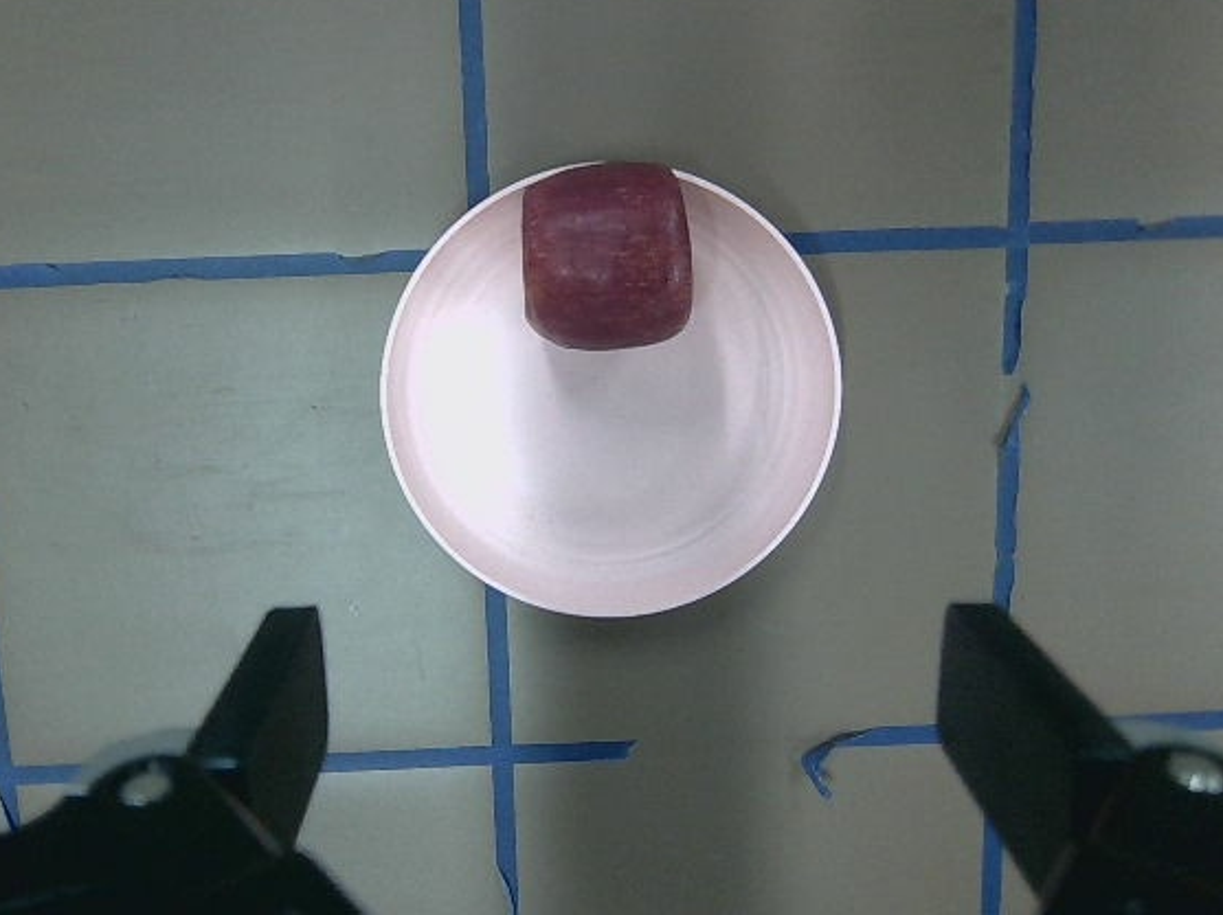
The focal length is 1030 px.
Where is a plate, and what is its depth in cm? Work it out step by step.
Position in the image: (598, 481)
Opposite edges: (380, 391), (839, 391)
Span in the image = 839 - 380 = 459 px
Real span ~ 19.6 cm
Depth = focal length * real span / span in the image = 1030 * 19.6 / 459 = 44.0 cm
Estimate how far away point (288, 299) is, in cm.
45.6
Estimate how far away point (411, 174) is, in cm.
44.8
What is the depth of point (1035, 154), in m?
0.452
